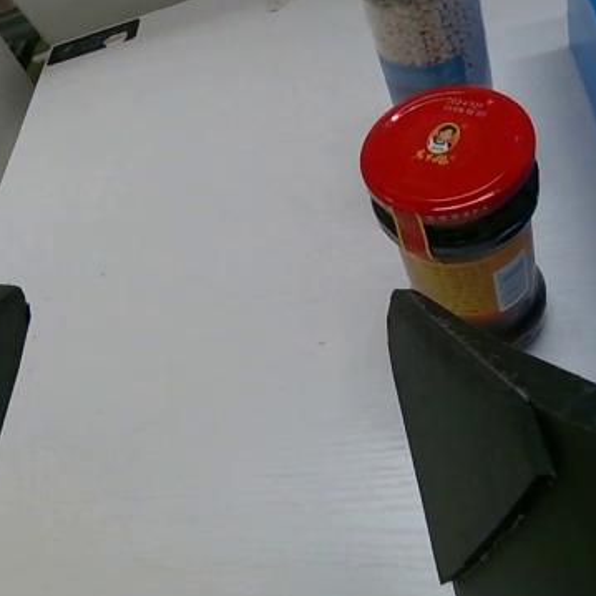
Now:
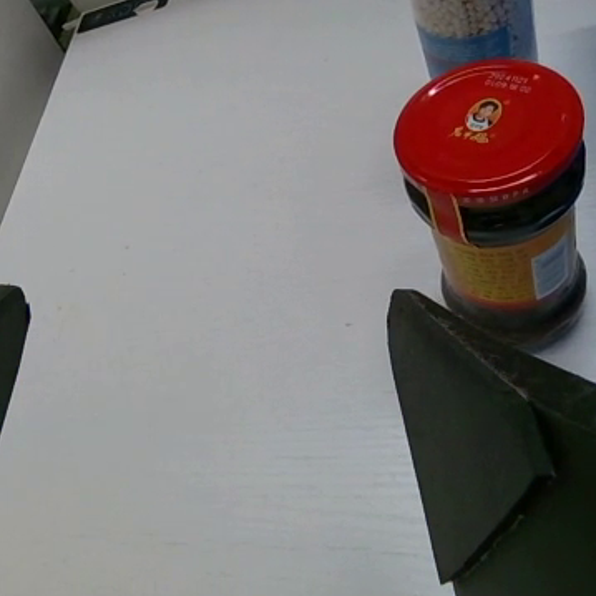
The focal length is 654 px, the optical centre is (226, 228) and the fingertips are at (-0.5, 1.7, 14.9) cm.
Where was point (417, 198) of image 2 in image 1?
[384, 218]
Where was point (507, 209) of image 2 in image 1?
[468, 226]
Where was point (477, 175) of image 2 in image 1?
[439, 194]
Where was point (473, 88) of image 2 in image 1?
[433, 114]
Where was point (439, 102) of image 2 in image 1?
[401, 127]
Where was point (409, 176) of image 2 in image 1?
[376, 197]
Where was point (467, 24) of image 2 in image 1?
[425, 52]
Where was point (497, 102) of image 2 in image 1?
[455, 126]
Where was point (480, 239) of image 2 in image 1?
[445, 256]
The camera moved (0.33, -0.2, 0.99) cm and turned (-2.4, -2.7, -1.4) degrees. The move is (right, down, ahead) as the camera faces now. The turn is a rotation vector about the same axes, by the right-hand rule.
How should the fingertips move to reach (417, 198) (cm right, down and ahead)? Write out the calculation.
In image 1: (384, 218)
Lens distortion: small
With the camera's turn undone = (384, 218) rotated by (2.4, 2.7, 1.4) degrees = (418, 195)
Shift in y = 195 - 198 = -3 px, too small to triangulate
Depth ≈ 24.8 cm
Right of the camera = (x - centre x) · depth / focal length = (417 - 226) · 24.8 / 654 = 7.2 cm
Down from the camera = (y - centre y) · depth / focal length = (198 - 228) · 24.8 / 654 = -1.1 cm
Offset = (right, down, depth) - fingertips = (7.2, -1.1, 24.8) - (-0.5, 1.7, 14.9) = (7.7, -2.8, 9.9) cm
Between the fingers? no
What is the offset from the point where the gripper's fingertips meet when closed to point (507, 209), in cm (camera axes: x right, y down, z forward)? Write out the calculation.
In image 1: (468, 226)
Lens distortion: small
With the camera's turn undone = (468, 226) rotated by (2.4, 2.7, 1.4) degrees = (504, 205)
Shift in y = 205 - 209 = -4 px, too small to triangulate
Depth ≈ 22.7 cm
Right of the camera = (x - centre x) · depth / focal length = (507 - 226) · 22.7 / 654 = 9.8 cm
Down from the camera = (y - centre y) · depth / focal length = (209 - 228) · 22.7 / 654 = -0.7 cm
Offset = (right, down, depth) - fingertips = (9.8, -0.7, 22.7) - (-0.5, 1.7, 14.9) = (10.3, -2.4, 7.8) cm
Between the fingers? no
